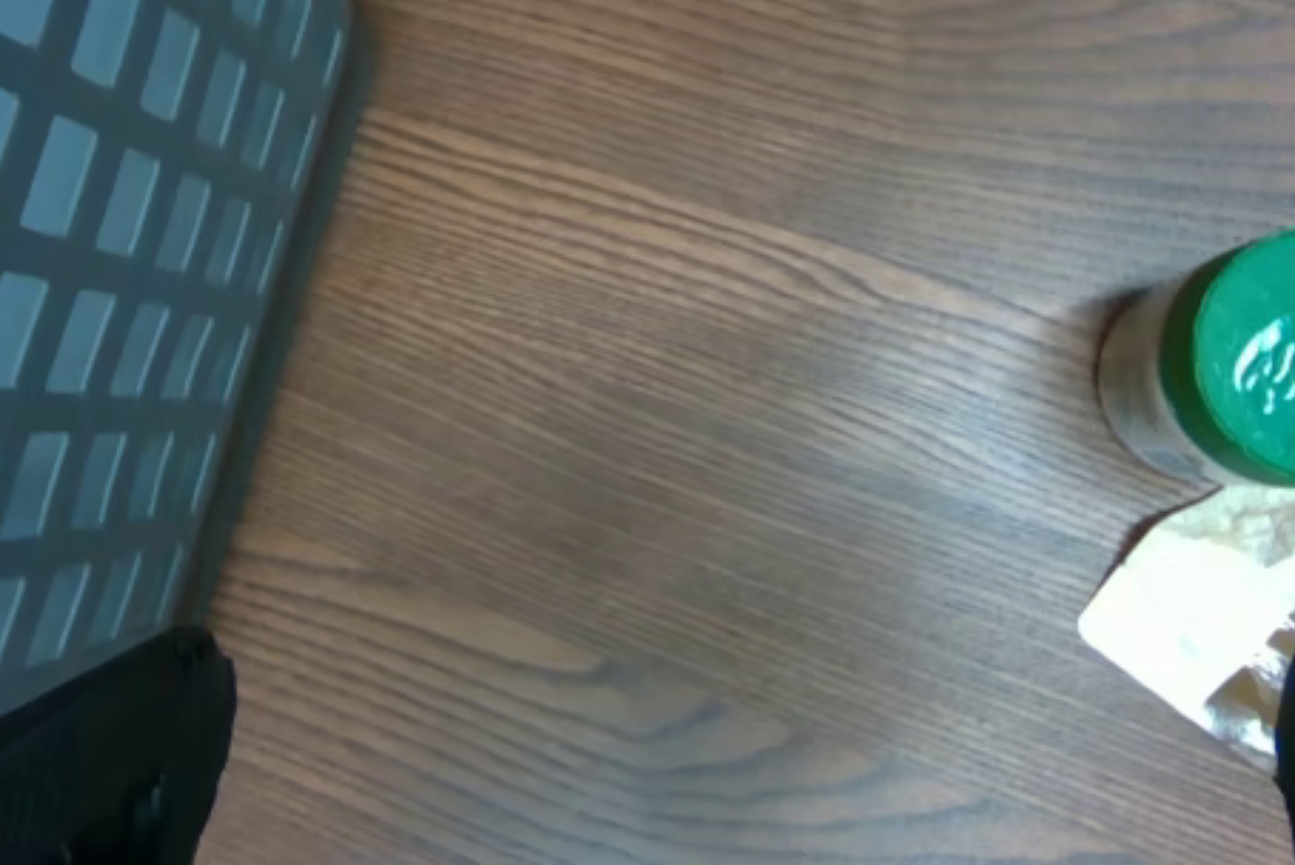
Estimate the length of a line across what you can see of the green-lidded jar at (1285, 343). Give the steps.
Actual size: about 6.3 cm
Opposite edges: (1285, 232), (1285, 483)
Size in the image = 483 - 232 = 251 px
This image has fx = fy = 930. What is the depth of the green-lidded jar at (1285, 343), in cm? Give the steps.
Depth = focal length * actual size / size in the image = 930 * 6.3 / 251 = 23.3 cm
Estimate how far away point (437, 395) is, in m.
0.34
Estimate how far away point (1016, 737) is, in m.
0.30
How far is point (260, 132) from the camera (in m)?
0.28
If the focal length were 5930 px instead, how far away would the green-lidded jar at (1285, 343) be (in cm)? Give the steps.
Depth = focal length * actual size / size in the image = 5930 * 6.3 / 251 = 148.8 cm
